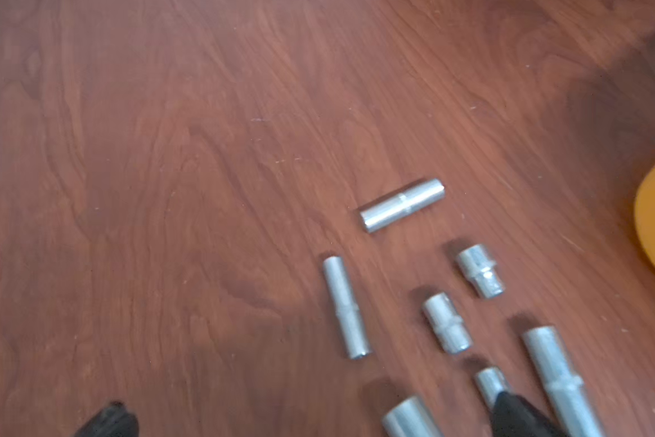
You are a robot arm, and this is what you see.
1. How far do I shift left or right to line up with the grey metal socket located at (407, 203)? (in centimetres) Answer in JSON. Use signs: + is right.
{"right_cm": 4.7}
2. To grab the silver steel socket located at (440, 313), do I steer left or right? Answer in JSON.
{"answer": "right"}
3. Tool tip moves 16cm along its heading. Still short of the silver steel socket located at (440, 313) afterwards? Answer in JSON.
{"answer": false}
